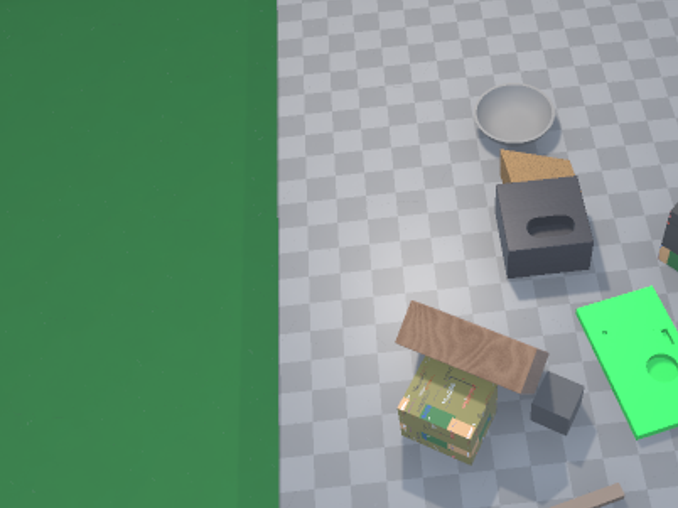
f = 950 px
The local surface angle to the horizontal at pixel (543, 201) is 0°.
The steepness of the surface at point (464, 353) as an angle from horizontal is 28°.
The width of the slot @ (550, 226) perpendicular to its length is 0.022 m.
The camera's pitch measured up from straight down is 35°.
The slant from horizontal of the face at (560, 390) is 0°.
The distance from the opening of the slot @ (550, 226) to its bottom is 0.014 m.
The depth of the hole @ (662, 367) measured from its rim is 0.007 m.
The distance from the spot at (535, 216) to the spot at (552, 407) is 0.179 m.
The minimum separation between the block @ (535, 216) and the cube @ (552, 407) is 0.111 m.
